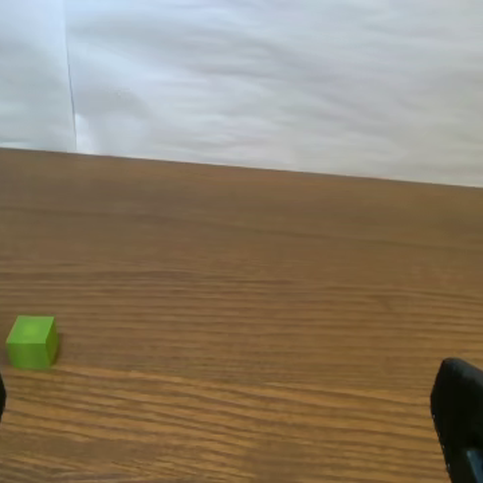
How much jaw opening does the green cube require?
0.034 metres
